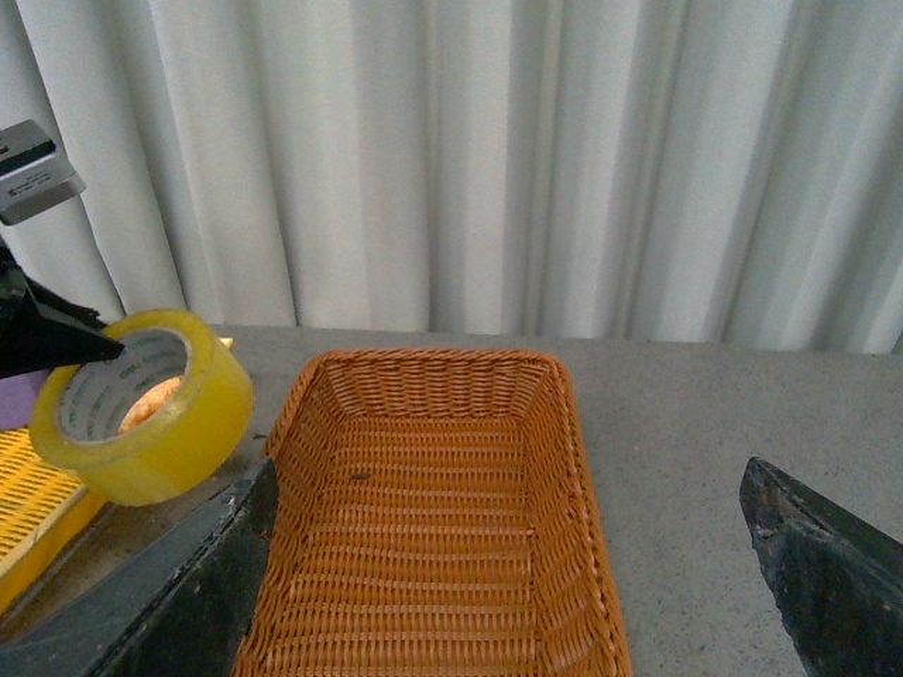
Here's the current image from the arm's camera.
<question>As the gripper's camera sees it, which way, up or down, to aim at the basket @ <438, 549>?</question>
<answer>Down</answer>
<question>Compute the distance along the gripper's forward axis from the finger tips to the basket @ <438, 549>.</question>
<answer>20 cm</answer>
<question>With respect to the gripper, is the tape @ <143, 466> located on the left or on the right?</question>
<answer>Left</answer>
<question>How far should the end effector advance along its axis to be level with the tape?</question>
<answer>15 cm</answer>
